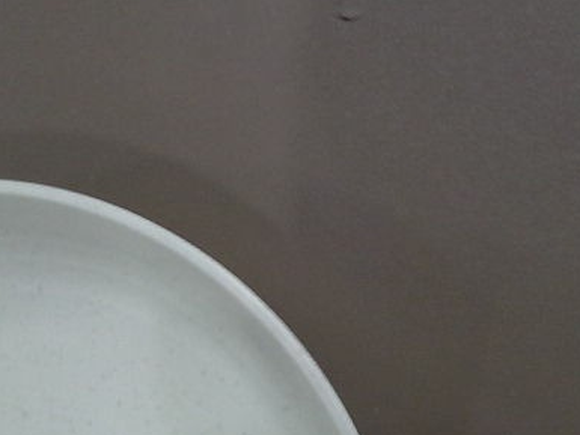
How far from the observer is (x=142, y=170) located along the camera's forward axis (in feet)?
0.579

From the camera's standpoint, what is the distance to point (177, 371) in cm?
17.3

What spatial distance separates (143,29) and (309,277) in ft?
0.239

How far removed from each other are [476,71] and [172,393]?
0.348ft

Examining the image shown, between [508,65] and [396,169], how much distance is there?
0.110 feet

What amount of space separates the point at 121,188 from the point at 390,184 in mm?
68

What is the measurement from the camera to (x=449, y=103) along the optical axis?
15.7 cm

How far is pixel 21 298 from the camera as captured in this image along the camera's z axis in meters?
0.181

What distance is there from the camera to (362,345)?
164 mm

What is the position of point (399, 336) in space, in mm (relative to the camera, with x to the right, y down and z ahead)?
(26, 28, 162)

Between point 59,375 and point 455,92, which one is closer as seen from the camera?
point 455,92

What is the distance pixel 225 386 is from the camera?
0.170m

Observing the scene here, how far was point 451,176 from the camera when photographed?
0.517ft

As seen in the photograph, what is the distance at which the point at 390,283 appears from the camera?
0.532ft

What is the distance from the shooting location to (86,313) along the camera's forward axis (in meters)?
0.177

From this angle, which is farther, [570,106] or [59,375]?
[59,375]

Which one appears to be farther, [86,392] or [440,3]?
[86,392]

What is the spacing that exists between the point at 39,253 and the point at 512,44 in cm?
12.2

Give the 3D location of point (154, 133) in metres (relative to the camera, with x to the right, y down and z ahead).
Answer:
(-0.033, -0.021, 0.175)

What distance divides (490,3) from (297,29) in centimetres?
4.4

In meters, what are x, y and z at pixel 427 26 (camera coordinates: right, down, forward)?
(0.031, -0.043, 0.158)
